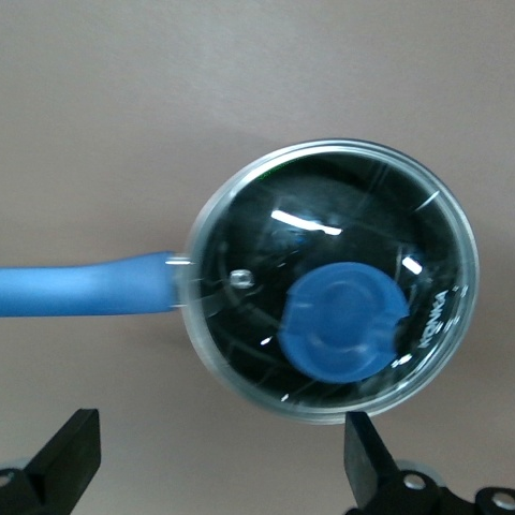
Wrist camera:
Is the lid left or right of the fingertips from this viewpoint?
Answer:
right
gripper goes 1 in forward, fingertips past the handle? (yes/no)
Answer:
no
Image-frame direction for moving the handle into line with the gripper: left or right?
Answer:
right
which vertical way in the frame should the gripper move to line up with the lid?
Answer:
up
